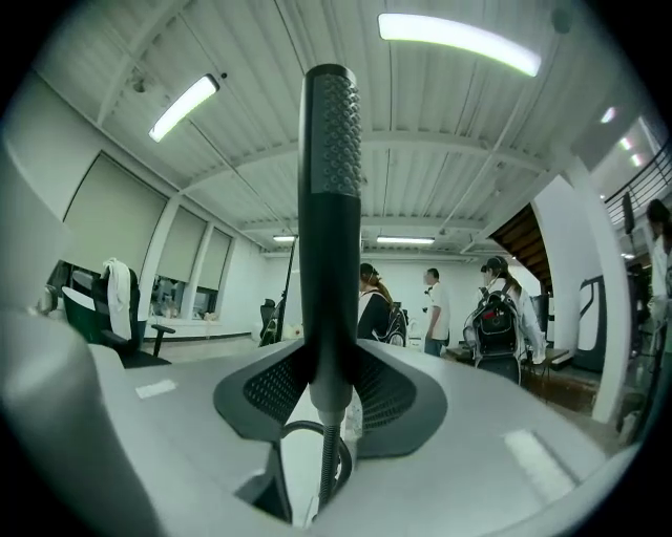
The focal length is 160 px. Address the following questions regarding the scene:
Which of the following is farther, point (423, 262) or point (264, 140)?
point (423, 262)

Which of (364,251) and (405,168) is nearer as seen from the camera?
(405,168)

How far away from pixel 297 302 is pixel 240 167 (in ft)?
6.044

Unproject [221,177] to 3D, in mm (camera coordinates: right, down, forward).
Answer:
(-1635, -1207, 1810)

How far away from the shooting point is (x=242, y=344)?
119.58 inches

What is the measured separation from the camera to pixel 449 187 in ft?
6.278

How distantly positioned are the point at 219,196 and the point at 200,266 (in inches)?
57.91

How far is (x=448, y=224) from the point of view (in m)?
2.564

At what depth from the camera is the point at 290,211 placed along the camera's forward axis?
118.30 inches

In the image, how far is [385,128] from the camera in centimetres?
130.7

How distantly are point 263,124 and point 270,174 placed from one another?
803 mm

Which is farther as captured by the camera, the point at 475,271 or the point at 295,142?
the point at 475,271

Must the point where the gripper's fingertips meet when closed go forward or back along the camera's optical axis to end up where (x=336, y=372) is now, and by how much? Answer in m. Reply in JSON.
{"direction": "back", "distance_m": 0.027}

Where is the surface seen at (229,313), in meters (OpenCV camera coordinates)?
(-2.591, 1.246, 3.346)

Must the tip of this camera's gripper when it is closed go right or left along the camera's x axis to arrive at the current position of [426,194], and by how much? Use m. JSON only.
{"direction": "right", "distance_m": 1.438}

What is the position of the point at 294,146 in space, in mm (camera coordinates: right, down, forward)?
(-460, -1299, 1511)

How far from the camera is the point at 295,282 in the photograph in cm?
126.9

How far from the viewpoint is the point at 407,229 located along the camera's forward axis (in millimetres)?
3159

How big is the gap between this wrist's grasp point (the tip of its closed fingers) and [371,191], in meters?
2.534

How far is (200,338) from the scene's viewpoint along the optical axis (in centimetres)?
250.0

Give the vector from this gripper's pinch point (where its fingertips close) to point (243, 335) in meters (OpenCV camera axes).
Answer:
(-2.442, 1.883, 3.521)

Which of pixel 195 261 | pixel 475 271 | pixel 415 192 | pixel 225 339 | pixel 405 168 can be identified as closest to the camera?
pixel 405 168

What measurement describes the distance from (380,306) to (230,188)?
295.1 cm

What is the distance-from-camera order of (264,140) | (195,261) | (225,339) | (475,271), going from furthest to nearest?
(475,271) > (225,339) > (195,261) > (264,140)

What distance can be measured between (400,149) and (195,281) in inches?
160.10

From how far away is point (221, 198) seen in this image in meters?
2.576

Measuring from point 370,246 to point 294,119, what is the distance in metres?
3.186
